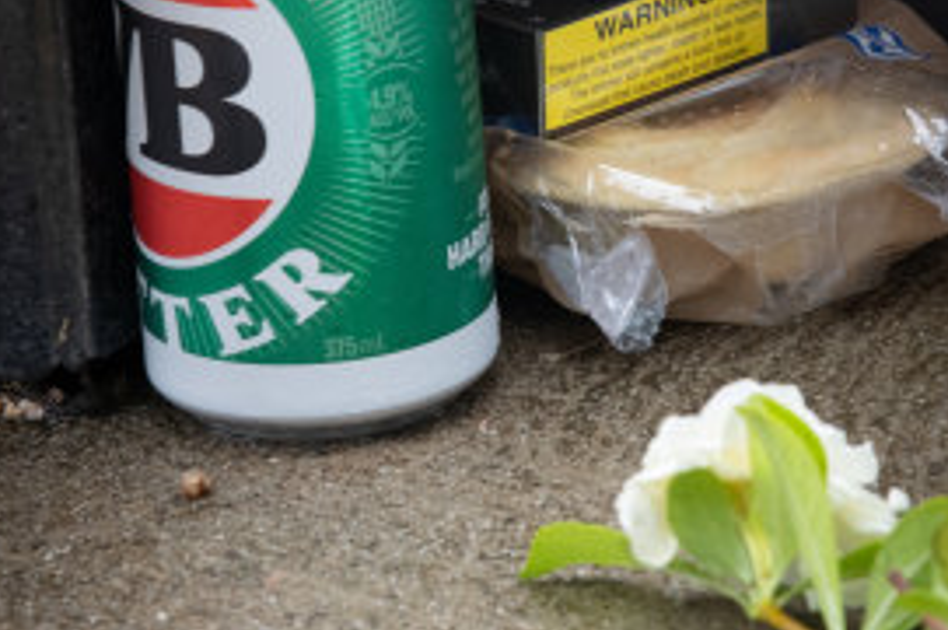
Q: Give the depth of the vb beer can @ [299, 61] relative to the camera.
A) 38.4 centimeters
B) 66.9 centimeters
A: B)
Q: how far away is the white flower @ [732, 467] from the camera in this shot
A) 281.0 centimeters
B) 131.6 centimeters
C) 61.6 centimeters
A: C)
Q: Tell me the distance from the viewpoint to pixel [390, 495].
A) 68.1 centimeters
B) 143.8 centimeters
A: A)
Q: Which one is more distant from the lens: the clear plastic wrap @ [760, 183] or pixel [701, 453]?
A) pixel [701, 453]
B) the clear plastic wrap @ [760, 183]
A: B)
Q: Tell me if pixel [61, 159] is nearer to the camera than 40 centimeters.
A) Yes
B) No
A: B)
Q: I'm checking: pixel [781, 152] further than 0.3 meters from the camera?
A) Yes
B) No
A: A)
